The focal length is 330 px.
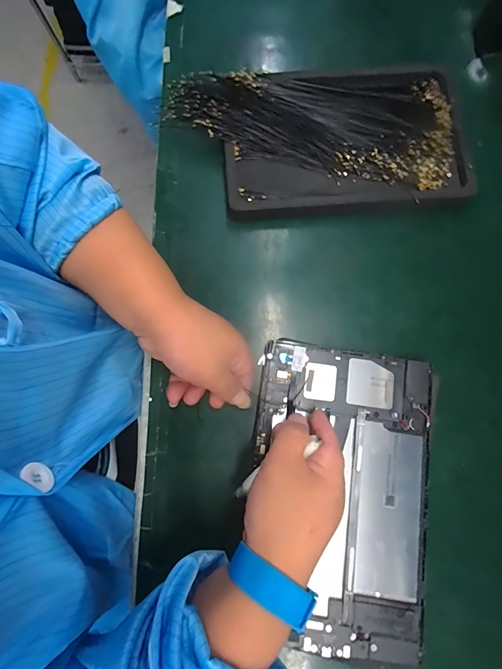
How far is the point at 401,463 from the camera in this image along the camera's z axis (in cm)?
28.3

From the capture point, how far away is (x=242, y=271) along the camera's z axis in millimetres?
332

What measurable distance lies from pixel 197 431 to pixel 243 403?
55mm

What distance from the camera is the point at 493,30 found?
365 mm

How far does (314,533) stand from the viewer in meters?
0.201

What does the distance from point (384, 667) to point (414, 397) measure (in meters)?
0.214

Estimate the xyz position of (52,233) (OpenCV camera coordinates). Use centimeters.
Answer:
(-13.3, -6.8, 22.0)

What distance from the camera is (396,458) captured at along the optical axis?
28.3 centimetres

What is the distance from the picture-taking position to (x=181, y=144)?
0.339 meters

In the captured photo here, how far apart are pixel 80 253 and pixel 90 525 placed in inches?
7.62

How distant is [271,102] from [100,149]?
115.4 cm

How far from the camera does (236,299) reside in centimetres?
33.2

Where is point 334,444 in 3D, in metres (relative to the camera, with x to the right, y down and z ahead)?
(0.063, 0.083, 0.247)

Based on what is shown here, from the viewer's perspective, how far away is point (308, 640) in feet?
0.846

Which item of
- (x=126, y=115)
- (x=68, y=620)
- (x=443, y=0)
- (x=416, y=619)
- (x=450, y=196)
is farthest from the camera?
(x=126, y=115)

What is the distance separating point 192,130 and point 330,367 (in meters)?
0.272

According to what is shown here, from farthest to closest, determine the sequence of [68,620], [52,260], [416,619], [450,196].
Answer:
[450,196] > [416,619] > [52,260] > [68,620]

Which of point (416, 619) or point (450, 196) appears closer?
point (416, 619)

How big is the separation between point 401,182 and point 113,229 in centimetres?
28.0

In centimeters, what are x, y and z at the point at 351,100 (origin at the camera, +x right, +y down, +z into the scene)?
(10.4, -24.4, 34.1)

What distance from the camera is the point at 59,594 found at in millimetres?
186

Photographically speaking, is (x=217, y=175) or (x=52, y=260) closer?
(x=52, y=260)
